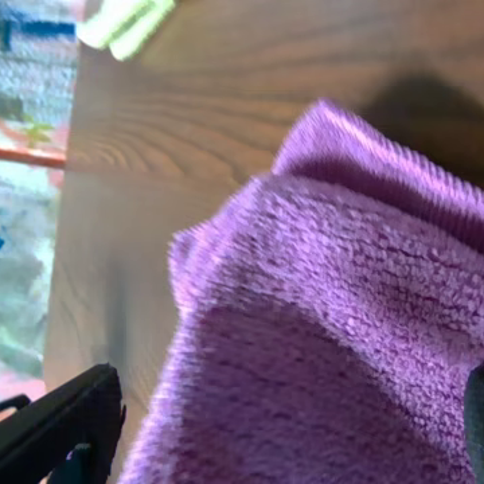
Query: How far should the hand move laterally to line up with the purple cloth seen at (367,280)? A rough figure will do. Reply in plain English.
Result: Looks like 21 millimetres right.
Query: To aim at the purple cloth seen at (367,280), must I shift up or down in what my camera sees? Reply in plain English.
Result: Shift up.
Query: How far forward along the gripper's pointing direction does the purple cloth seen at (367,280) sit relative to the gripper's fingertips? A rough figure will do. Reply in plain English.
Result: Around 27 millimetres forward.
